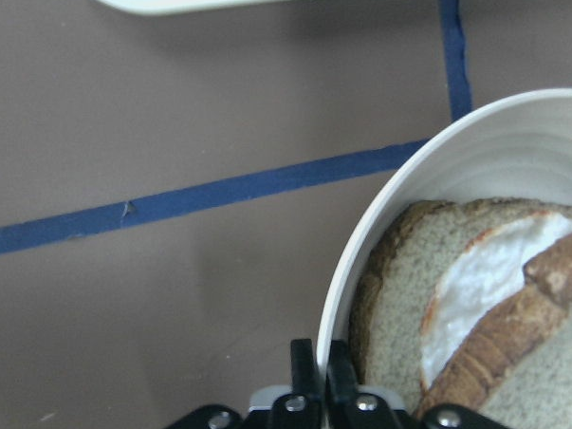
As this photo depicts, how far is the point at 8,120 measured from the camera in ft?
0.574

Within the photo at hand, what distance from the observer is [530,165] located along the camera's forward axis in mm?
196

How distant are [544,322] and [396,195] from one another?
0.067 meters

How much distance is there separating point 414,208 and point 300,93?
0.233ft

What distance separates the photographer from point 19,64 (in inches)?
6.81

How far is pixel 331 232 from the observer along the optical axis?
20.6cm

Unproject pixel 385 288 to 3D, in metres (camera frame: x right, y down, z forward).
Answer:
(0.037, 0.027, 0.164)

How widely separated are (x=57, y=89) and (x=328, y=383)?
153mm

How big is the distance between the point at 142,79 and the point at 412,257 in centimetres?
13.0

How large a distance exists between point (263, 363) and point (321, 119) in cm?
11.7

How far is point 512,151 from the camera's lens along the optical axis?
0.189 meters

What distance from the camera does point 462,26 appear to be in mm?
204

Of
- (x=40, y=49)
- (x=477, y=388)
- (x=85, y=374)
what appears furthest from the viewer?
(x=85, y=374)

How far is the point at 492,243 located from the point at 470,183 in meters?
0.039

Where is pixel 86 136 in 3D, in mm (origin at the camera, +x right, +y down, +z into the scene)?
(-83, -32, 181)

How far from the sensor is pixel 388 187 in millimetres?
157

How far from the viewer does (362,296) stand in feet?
0.557

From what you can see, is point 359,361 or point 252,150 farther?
point 252,150

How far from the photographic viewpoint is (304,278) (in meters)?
0.207

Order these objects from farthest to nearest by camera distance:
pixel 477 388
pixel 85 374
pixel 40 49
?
pixel 85 374, pixel 40 49, pixel 477 388

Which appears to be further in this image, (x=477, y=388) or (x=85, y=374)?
(x=85, y=374)

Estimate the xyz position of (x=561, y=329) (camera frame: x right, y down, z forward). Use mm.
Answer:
(96, 40, 153)
